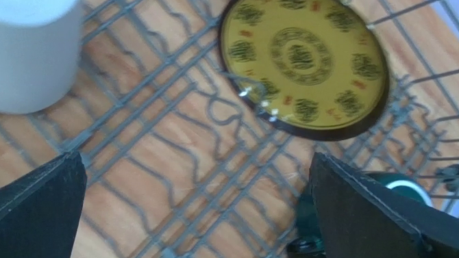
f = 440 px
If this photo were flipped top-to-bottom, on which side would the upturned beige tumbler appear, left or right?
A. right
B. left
B. left

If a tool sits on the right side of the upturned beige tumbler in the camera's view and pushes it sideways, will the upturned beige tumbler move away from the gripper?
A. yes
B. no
A. yes

